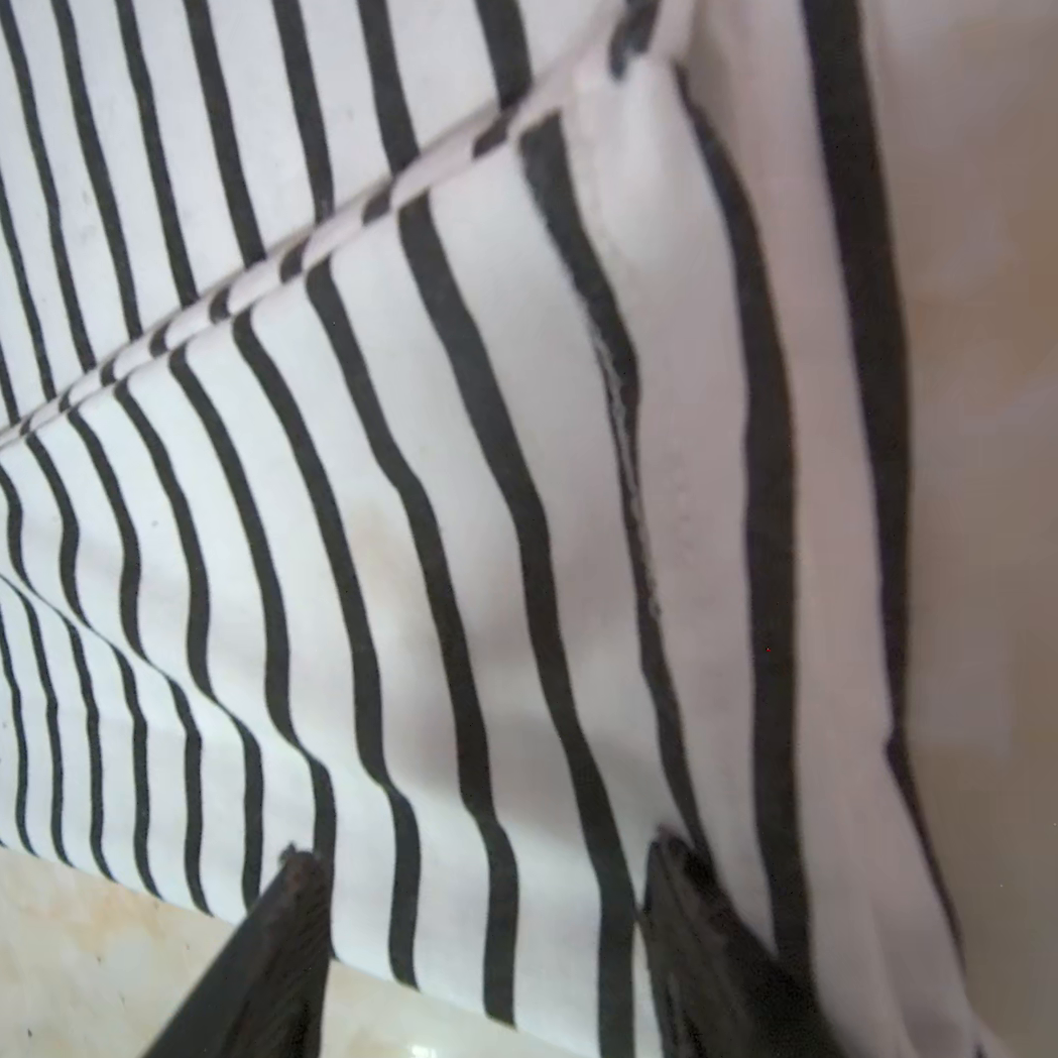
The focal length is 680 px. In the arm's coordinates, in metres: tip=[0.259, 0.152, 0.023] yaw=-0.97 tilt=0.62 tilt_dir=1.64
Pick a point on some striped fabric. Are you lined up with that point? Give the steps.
Striped fabric: pixel (226, 325)
Going straight down, the gripper lands at: (528, 826)
Error right in the picture ≈ -0.051 m
Error up in the picture ≈ 0.072 m
Picture right, in the arm's axes = (cos(yaw), sin(yaw)) = (cos(-0.97), sin(-0.97)) = (0.565, -0.825)
Picture up, in the arm's axes = (-sin(yaw), cos(yaw)) = (0.825, 0.565)
Move = error right * picture right + error up * picture up = -0.051 * (0.565, -0.825) + 0.072 * (0.825, 0.565) = (0.031, 0.083) m
Target = tip + move = (0.259, 0.152) + (0.031, 0.083) = (0.290, 0.235) m
Length of the move = sqrt(0.031^2 + 0.083^2) = 0.089 m
Lined up (within 0.02 m)? 0.089 >= 0.02, so no
